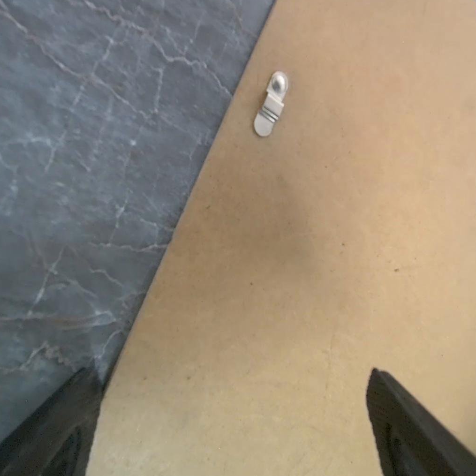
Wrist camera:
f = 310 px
The metal clip at (268, 116) lies roughly 86 mm from the fingertips.
